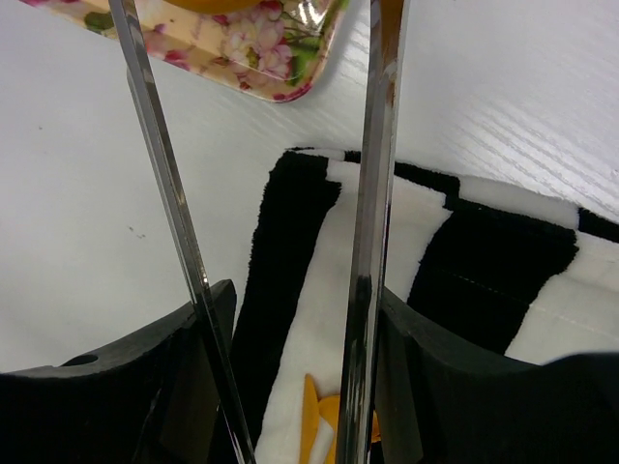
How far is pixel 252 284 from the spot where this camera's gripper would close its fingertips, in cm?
7.9

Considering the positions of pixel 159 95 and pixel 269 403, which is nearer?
pixel 159 95

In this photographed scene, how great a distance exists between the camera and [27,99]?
232 millimetres

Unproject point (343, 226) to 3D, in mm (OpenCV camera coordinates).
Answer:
(17, -4, 197)

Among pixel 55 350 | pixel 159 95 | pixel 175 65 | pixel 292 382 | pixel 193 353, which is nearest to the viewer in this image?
pixel 193 353

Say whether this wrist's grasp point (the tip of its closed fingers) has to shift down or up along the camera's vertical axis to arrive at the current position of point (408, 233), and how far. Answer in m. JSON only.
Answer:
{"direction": "up", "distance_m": 0.020}

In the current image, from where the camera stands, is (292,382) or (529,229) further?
(292,382)

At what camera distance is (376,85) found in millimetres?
114

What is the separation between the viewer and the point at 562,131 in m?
0.170

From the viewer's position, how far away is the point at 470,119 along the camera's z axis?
0.177m

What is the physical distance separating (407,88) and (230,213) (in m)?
0.117

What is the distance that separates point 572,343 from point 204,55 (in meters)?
0.238

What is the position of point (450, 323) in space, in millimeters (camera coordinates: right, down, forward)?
(75, 48, 206)

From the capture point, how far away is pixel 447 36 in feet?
0.552

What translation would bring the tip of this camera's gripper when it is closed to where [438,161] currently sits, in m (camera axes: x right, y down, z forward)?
(0.068, -0.055, 0.038)

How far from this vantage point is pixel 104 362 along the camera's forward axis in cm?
6.9

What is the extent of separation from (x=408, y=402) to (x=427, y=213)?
4.59 inches

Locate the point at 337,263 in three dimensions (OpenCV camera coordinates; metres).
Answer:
(0.014, 0.016, 0.209)

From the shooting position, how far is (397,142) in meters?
0.189

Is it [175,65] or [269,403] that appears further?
[269,403]

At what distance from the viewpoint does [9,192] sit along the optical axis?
261 mm

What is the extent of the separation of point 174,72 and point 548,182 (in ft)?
0.647

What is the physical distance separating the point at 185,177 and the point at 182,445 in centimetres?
16.5

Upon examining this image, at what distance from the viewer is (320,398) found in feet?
0.797

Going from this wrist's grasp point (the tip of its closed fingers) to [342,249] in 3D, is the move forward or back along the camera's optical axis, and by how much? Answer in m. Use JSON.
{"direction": "forward", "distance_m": 0.056}

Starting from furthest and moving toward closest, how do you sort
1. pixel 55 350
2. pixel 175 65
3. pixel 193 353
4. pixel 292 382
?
pixel 55 350
pixel 292 382
pixel 175 65
pixel 193 353

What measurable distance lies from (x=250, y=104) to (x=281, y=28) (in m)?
0.040
